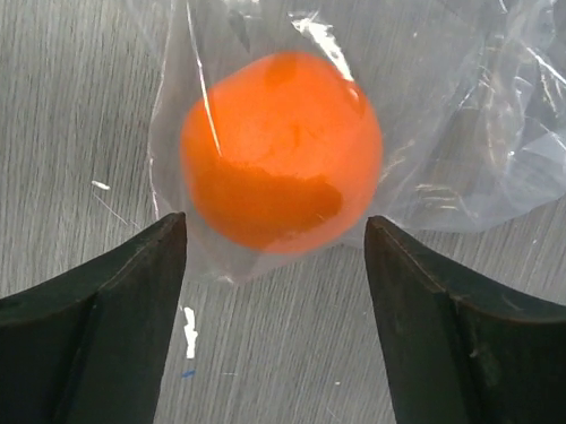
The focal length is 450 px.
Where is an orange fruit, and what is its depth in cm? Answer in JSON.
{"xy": [282, 141], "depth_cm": 14.1}
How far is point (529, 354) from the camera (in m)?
0.052
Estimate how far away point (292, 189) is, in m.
0.141
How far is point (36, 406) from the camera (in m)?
0.064
